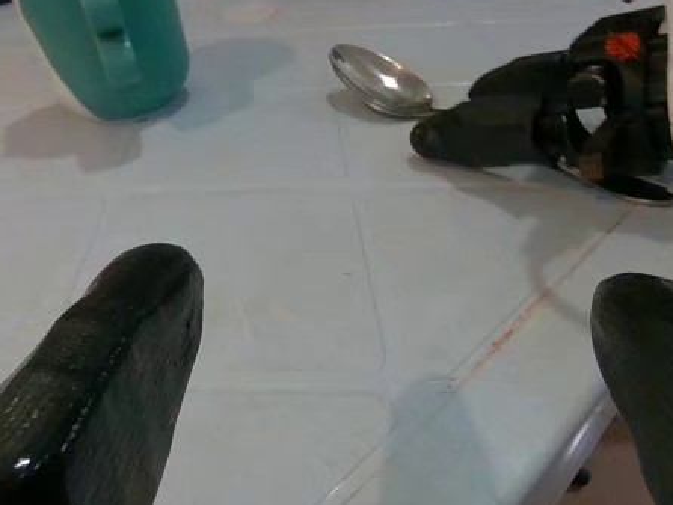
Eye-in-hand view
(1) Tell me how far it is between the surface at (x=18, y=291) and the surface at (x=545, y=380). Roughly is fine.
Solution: 0.19 metres.
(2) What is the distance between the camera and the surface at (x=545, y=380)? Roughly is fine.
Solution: 0.18 metres.
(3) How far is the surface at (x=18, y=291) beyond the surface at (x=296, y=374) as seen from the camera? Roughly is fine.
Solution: 0.04 metres.
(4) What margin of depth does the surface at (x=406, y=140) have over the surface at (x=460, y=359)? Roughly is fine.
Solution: 0.11 metres.
